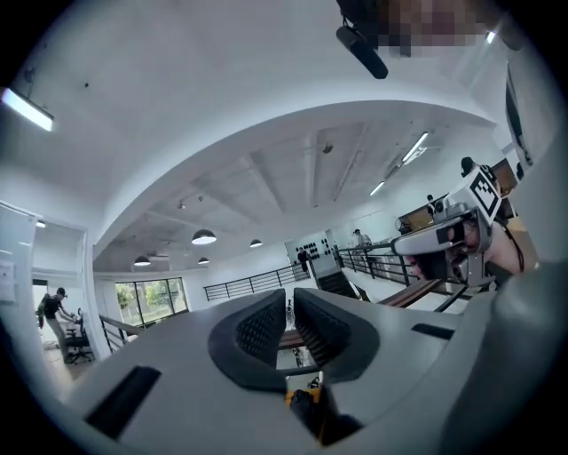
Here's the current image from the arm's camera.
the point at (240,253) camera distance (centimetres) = 664.4
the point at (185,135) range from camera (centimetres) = 88.3
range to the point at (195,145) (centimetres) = 81.1
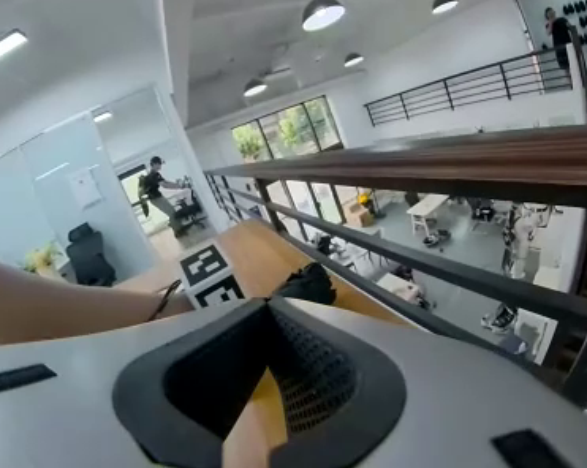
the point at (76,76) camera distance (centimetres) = 196.7
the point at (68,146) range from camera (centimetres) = 223.2
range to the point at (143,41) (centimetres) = 220.4
